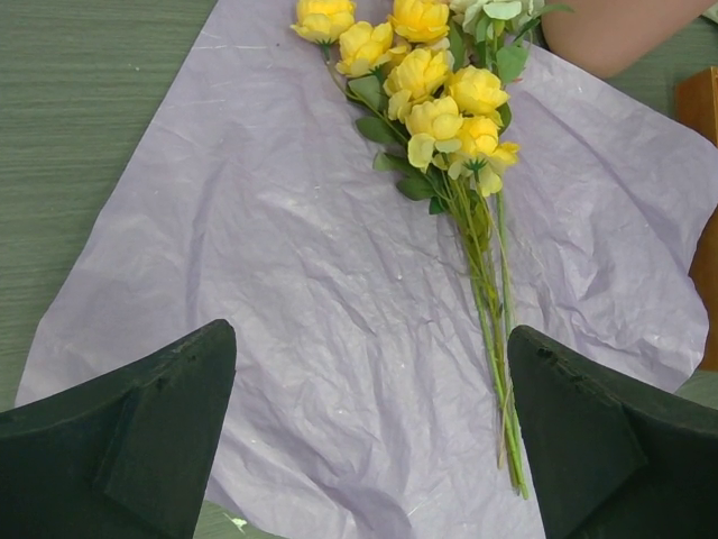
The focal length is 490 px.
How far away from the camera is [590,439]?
89 millimetres

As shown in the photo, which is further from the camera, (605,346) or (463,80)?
(605,346)

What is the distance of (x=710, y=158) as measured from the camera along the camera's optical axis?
1.681 ft

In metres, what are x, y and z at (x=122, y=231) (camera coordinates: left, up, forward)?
(0.172, 0.027, 0.360)

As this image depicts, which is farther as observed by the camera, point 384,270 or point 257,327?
point 384,270

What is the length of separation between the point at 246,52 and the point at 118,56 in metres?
0.102

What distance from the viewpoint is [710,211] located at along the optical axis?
1.675 feet

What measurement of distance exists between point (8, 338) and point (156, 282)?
0.109m

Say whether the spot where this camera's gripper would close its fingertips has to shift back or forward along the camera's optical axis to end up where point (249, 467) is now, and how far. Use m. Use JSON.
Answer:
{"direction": "forward", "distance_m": 0.211}

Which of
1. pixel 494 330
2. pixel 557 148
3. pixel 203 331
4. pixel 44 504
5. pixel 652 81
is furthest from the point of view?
pixel 652 81

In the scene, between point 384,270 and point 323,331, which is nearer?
point 323,331

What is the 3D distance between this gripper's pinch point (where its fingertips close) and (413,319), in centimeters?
29.4

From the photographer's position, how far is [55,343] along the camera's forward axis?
1.088 ft

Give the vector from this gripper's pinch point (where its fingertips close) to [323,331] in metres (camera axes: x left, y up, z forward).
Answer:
(0.032, -0.033, 0.258)

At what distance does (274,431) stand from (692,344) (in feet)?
1.277

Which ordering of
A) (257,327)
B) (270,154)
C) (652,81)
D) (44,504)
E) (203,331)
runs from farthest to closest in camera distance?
1. (652,81)
2. (270,154)
3. (257,327)
4. (203,331)
5. (44,504)

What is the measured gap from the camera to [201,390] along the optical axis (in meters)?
0.120

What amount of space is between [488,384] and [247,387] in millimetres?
224

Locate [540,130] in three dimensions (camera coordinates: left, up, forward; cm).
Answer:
(-19.1, 14.6, 50.2)

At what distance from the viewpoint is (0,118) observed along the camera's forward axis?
36.8 cm

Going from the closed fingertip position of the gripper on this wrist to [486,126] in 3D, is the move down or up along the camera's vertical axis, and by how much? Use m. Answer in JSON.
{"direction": "up", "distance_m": 0.137}

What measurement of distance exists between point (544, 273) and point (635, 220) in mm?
115

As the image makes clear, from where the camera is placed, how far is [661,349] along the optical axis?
0.446 metres

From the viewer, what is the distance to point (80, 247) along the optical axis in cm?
37.5

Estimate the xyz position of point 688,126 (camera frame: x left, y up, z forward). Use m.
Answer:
(-0.393, 0.171, 0.559)

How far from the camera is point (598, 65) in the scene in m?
0.505

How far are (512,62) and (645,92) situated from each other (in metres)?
0.247
